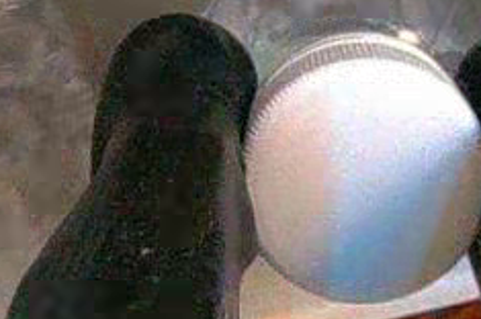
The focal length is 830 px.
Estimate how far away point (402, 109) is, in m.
0.09
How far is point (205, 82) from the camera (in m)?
0.09
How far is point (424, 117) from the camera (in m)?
0.09
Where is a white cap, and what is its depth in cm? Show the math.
Location: (365, 152)
Edge pixels: (340, 38), (392, 296)
Size in pixels = sqrt((392 - 340)^2 + (296 - 38)^2) = 263 px
Actual size ≈ 2.9 cm
Distance from the camera = focal length * actual size / size in pixels = 830 * 2.9 / 263 = 9.2 cm
